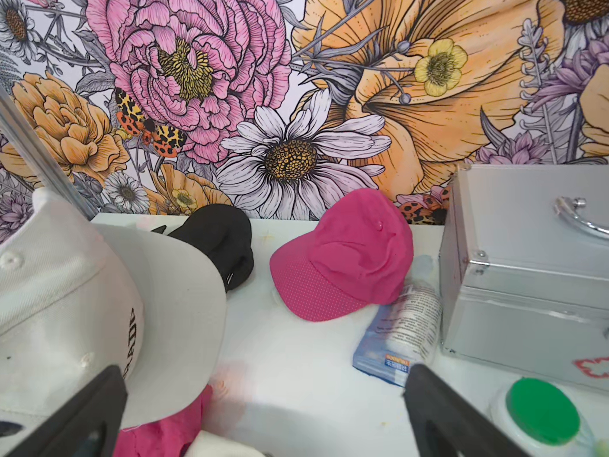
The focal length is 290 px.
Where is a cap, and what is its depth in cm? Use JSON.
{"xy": [339, 268], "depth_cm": 42.1}
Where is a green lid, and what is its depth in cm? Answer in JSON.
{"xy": [541, 409], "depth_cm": 21.9}
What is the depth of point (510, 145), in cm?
42.3
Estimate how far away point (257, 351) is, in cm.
41.0
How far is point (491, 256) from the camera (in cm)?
25.9
